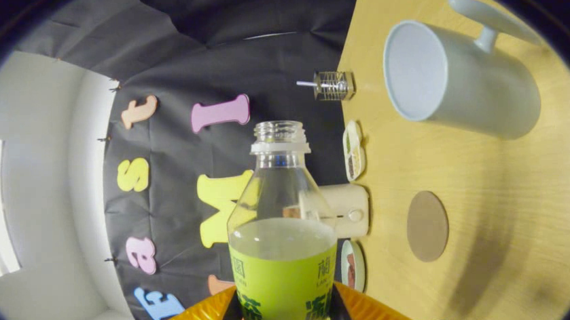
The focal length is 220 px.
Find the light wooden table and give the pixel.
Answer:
[498, 220]

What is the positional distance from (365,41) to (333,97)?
0.22 meters

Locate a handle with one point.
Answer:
[487,38]

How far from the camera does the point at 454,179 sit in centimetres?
18.3

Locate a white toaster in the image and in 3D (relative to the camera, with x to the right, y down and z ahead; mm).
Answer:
(344,210), at (133, 125, 460)

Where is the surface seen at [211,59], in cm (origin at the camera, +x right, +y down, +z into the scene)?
(-35.9, -60.0, 94.4)

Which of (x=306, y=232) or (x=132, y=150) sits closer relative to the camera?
(x=306, y=232)

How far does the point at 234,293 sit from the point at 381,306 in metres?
0.09

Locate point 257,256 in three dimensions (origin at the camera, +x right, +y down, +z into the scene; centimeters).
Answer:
(-1.3, 5.0, 9.0)

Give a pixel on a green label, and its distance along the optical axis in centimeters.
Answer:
(282, 297), 8.6 centimeters

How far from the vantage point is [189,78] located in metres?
0.95

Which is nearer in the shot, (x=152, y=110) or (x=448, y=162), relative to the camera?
(x=448, y=162)

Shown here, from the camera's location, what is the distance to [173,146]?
3.011 ft

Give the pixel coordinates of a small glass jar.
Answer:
(332, 85)

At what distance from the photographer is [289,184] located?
10.5cm

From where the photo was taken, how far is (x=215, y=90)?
918 mm

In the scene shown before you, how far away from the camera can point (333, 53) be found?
33.52 inches

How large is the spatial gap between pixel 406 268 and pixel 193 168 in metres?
0.87

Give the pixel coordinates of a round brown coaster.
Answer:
[427, 226]

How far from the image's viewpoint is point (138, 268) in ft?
2.77

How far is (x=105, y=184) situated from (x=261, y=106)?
1.04m

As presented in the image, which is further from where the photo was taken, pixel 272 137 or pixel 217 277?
pixel 217 277

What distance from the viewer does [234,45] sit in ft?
3.05
